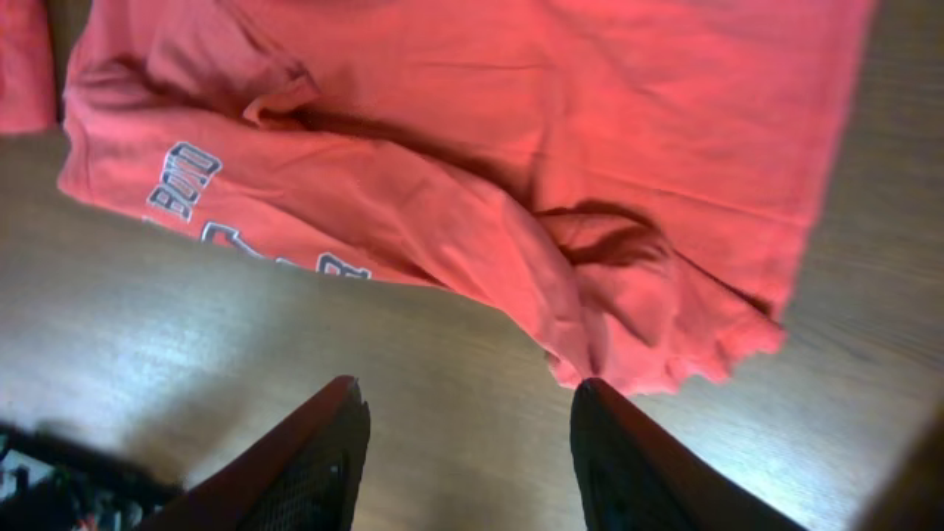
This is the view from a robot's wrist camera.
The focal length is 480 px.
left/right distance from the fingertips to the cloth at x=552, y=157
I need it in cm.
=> right 6.3 cm
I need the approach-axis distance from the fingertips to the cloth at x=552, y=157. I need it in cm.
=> around 30.0 cm
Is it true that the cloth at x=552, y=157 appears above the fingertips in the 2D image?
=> yes
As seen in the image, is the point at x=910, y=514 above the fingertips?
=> no
